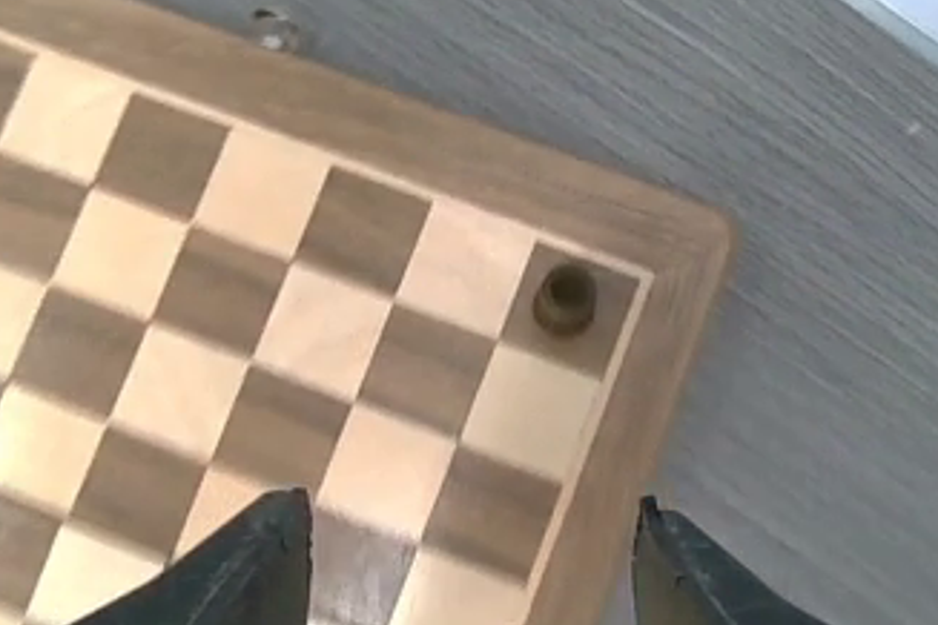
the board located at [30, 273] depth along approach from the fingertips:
142 mm
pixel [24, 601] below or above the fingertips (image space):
Below
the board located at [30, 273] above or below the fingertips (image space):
Above
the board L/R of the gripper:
Left
